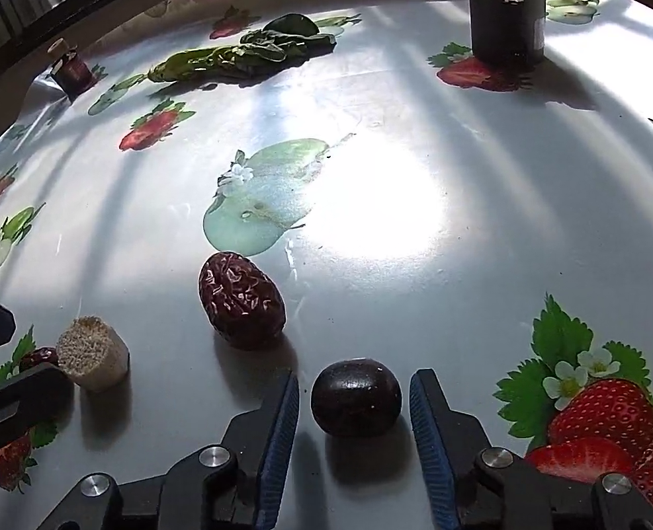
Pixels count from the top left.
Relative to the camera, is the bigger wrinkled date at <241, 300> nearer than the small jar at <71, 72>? yes
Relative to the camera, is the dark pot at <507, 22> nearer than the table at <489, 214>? no
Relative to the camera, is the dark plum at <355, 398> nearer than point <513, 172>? yes
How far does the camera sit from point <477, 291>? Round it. 14 centimeters
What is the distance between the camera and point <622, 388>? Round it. 10 centimeters
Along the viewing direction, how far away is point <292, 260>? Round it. 18 centimeters
